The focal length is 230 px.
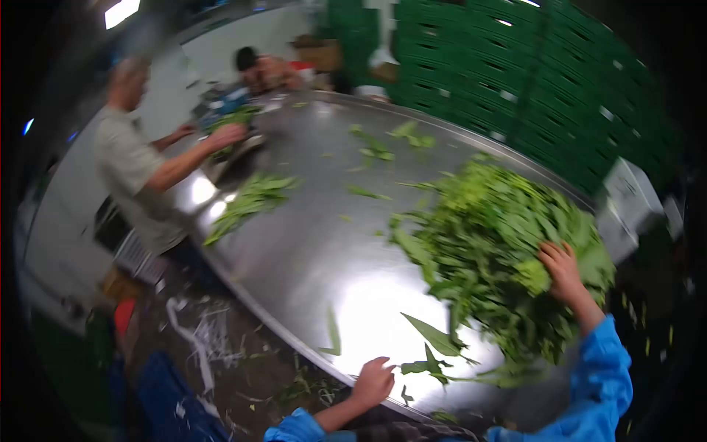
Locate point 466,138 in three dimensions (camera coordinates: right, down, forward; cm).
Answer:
(49.7, -40.1, 90.4)

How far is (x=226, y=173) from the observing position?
0.923 metres

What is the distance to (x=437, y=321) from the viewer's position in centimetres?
54.9

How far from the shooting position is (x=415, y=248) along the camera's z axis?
0.639 m

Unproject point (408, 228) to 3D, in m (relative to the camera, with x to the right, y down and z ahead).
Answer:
(0.151, 0.012, 0.676)

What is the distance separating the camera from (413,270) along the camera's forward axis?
0.624 metres

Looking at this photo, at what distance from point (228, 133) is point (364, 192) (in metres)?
0.570

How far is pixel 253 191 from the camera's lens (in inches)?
32.21

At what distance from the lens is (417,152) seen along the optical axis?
88.8cm

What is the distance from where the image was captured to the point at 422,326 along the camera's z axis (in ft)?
1.731

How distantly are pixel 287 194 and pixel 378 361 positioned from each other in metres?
0.624

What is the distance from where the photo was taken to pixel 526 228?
412 millimetres

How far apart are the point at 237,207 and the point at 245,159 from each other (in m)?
0.285

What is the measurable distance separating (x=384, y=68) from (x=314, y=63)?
81.8 centimetres

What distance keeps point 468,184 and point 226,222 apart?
2.609ft

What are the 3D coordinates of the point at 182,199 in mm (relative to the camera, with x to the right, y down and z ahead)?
(-1404, -205, 1394)

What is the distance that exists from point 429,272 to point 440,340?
0.631ft

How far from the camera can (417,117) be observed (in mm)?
1017
